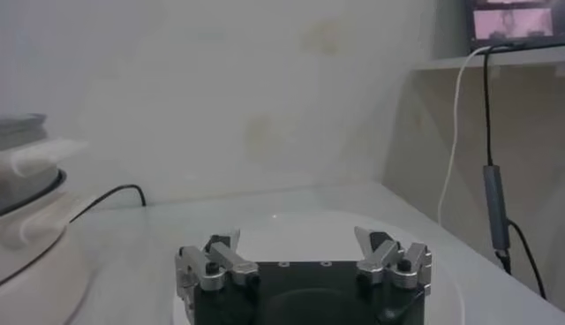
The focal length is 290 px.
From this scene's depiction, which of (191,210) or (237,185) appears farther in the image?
(237,185)

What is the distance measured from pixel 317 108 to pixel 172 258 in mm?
399

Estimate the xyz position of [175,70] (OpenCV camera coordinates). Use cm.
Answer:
(-21.1, -18.2, 55.5)

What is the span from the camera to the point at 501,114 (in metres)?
0.692

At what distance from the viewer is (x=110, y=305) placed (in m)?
0.339

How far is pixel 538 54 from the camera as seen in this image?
1.268ft

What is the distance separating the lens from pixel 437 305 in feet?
0.932

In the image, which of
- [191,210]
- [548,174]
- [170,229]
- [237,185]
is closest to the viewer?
[170,229]

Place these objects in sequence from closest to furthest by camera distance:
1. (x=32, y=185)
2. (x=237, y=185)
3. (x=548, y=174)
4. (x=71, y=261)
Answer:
(x=32, y=185) < (x=71, y=261) < (x=237, y=185) < (x=548, y=174)

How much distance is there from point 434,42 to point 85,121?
733mm

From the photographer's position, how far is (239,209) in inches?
22.31

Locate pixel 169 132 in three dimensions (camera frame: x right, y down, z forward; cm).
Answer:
(-23.3, -6.6, 58.2)

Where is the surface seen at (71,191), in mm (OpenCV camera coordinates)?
(-427, 50, 577)

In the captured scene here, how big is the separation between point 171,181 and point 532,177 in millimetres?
888

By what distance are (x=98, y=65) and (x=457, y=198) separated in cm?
85.2

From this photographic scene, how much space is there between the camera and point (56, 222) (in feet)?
0.841

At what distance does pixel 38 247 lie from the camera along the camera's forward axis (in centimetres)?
27.2

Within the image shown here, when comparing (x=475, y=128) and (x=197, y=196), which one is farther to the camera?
(x=475, y=128)

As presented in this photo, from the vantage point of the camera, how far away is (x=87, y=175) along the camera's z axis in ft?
1.889

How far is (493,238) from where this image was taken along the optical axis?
0.419m

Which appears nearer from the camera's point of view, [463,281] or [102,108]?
[463,281]

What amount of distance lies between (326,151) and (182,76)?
33.3 cm

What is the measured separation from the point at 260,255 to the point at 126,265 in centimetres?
19.1
